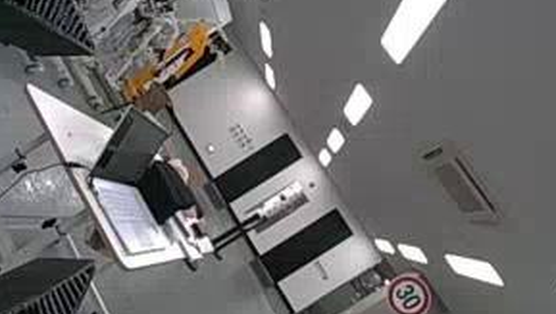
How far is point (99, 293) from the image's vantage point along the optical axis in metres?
2.316

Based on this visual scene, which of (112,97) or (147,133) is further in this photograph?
(112,97)

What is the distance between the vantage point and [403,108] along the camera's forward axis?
4.449 m

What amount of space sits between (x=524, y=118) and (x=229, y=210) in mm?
7469

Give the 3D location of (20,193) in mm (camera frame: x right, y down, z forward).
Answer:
(-1414, 201, 2162)

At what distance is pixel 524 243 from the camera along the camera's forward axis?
3803 mm

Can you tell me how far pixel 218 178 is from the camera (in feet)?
31.188

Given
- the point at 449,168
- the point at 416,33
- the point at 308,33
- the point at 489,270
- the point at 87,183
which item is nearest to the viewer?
the point at 87,183

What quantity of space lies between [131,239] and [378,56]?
11.961 feet

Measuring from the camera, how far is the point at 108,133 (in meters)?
1.582

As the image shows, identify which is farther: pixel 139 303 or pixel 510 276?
pixel 510 276

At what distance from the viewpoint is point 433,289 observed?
7683mm

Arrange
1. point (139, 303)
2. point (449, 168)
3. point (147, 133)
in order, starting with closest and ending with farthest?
point (147, 133) → point (139, 303) → point (449, 168)

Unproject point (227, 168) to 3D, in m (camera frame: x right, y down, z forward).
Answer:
(-1.167, 0.261, 9.491)

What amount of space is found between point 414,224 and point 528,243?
8.695 feet

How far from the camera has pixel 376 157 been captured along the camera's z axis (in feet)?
20.542

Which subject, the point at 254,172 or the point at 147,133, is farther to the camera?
the point at 254,172

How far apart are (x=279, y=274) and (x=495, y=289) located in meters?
5.757

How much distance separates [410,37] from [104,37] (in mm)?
3691

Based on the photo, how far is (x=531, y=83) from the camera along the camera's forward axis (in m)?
2.609

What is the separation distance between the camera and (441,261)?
6.274 meters

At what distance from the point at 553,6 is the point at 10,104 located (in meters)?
3.210

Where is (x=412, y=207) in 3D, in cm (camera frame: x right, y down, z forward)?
(186.1, 69.9, 603.4)
